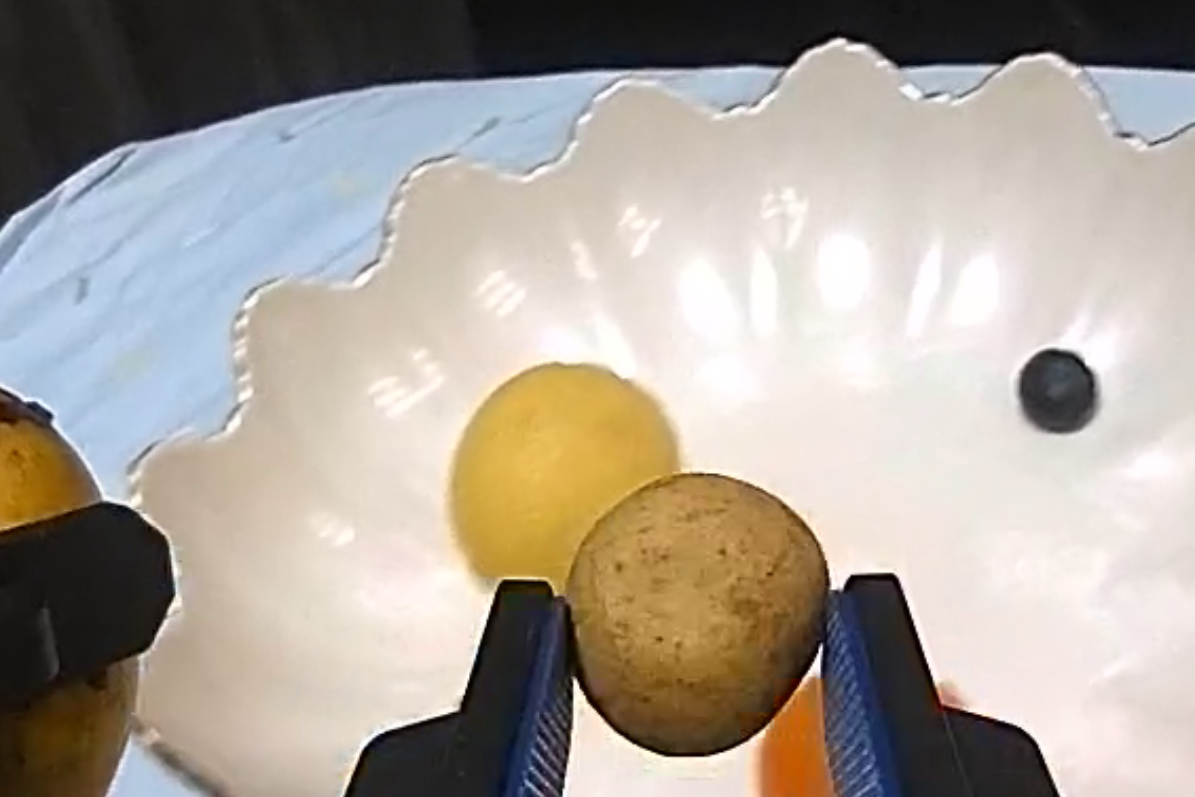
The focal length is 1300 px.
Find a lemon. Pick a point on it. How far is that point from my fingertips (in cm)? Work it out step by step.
Where the fingertips would meet: at (703, 633), depth ≈ 12.9 cm
Lemon: at (559, 459), depth ≈ 27.6 cm
Ahead = object depth - fingertip depth = 27.6 - 12.9 = 14.7 cm
Right of the fingertips ≈ -3.0 cm
Down from the fingertips ≈ 0.3 cm
Straight-line distance = √(ahead² + right² + down²) = √(14.7² + (-3.0)² + 0.3²) = 15.0 cm
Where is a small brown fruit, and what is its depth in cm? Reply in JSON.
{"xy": [696, 612], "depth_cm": 11.2}
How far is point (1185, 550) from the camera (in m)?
0.273
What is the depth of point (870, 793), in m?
0.090
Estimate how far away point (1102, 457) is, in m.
0.305
